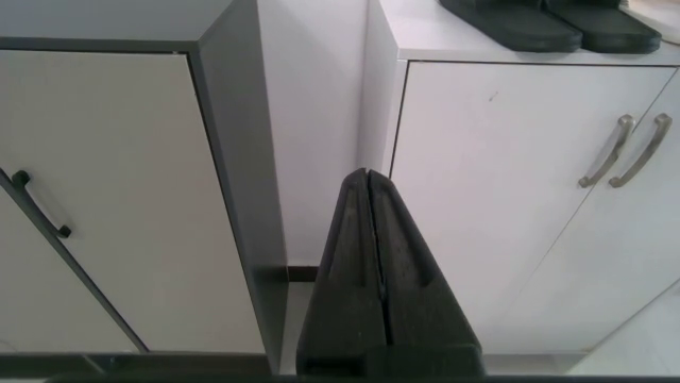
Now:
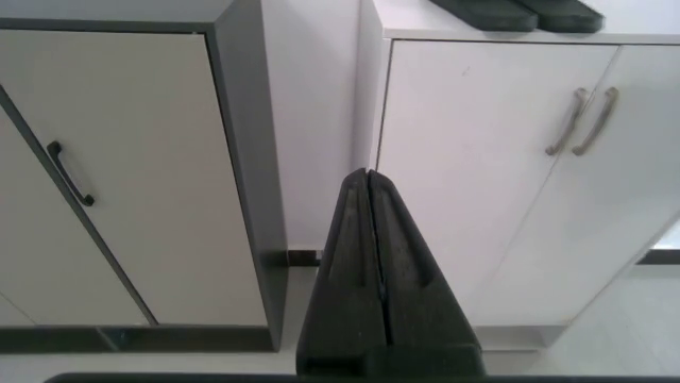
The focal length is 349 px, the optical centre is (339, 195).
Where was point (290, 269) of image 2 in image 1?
[290, 284]
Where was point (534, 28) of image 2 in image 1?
[578, 48]
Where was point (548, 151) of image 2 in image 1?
[582, 182]
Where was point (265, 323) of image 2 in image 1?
[262, 350]
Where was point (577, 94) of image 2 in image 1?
[621, 121]
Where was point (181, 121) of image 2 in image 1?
[163, 150]
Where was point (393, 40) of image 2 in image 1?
[409, 62]
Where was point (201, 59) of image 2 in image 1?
[184, 81]
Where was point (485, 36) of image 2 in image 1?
[517, 57]
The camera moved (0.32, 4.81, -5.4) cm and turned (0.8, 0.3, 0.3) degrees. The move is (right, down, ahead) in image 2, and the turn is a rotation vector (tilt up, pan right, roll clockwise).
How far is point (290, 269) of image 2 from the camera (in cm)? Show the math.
Match in image 1: (290, 284)
Lens distortion: small
Corrected for the turn = (290, 284) rotated by (-0.8, -0.3, -0.3) degrees = (288, 290)
Parallax in y = 290 - 269 = 21 px
Pixels from centre = 290 - 195 = 95 px
Depth = (focal length × move down - pixels from centre × move ahead) / parallax = (349 × 4.81 - 95 × (-5.4)) / 21 = (1678.69 - (-513)) / 21 = 2191.69 / 21 = 104.4 cm
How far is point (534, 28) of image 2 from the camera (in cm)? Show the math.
Match in image 1: (578, 48)
Lens distortion: small
Corrected for the turn = (578, 48) rotated by (-0.8, -0.3, -0.3) degrees = (573, 53)
Parallax in x = 573 - 534 = 39 px
Pixels from centre = 573 - 339 = 234 px
Depth = (focal length × move right - pixels from centre × move ahead) / parallax = (349 × 0.32 - 234 × (-5.4)) / 39 = (111.68 - (-1263.6)) / 39 = 1375.28 / 39 = 35.3 cm
